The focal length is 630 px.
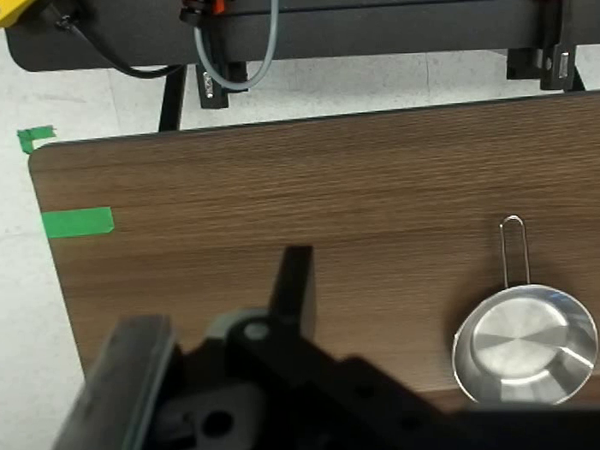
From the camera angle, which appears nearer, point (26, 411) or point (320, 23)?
point (320, 23)

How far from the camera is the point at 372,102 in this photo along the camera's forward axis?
118.3 centimetres

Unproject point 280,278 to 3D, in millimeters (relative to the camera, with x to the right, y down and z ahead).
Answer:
(-4, 12, 140)

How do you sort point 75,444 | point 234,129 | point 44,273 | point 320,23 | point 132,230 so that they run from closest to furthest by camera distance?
1. point 75,444
2. point 320,23
3. point 234,129
4. point 132,230
5. point 44,273

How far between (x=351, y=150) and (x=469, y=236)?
0.442 ft

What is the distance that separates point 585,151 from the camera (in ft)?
1.716

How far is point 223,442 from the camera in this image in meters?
0.115

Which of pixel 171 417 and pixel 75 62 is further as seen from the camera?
pixel 75 62

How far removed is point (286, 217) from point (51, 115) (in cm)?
85.8

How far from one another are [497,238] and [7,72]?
1.031m

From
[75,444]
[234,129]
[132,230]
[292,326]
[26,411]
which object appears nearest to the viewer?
[75,444]

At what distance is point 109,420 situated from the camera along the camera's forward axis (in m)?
0.097

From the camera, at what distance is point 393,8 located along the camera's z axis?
1.546 feet

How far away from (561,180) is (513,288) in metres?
0.106

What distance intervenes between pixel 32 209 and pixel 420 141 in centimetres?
103.2

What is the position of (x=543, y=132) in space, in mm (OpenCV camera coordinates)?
(210, -80, 519)

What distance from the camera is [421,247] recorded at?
1.860 feet

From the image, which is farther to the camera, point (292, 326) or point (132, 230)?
point (132, 230)

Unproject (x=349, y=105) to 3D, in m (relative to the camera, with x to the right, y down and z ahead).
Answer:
(0.096, -0.229, 1.188)

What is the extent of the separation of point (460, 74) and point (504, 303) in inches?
27.05

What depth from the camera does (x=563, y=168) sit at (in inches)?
20.89

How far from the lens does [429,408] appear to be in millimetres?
89

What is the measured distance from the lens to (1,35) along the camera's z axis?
120.5 cm
